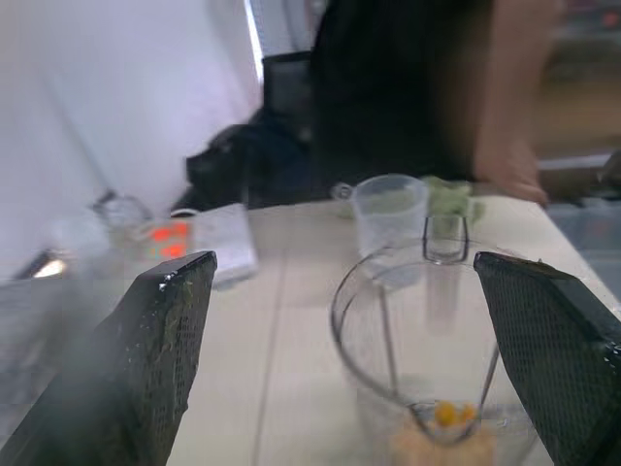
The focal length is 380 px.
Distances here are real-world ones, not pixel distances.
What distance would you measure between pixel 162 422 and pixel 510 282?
77 millimetres

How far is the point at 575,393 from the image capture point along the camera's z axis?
0.064 metres

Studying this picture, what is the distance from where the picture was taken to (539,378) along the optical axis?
0.240 ft

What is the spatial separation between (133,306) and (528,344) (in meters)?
0.076

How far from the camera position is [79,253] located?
435 mm

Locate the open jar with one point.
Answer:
[428,349]

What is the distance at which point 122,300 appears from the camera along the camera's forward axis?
0.216ft

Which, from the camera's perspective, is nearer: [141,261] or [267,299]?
[267,299]

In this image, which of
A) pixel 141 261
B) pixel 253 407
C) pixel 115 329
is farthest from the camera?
pixel 141 261

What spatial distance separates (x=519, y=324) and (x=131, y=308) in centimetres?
7.7

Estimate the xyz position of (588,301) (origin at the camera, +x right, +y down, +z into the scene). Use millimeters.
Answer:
(50, 13, 68)

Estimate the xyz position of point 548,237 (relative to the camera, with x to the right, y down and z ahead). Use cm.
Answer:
(31.1, 0.8, 49.5)

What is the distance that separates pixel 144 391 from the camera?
6.0 centimetres

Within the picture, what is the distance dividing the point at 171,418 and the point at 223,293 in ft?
1.462

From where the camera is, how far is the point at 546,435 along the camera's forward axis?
0.071 meters

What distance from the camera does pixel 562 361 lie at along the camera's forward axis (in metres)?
0.067

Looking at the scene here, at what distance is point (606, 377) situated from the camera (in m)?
0.058

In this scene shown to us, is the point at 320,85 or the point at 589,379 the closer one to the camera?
the point at 589,379
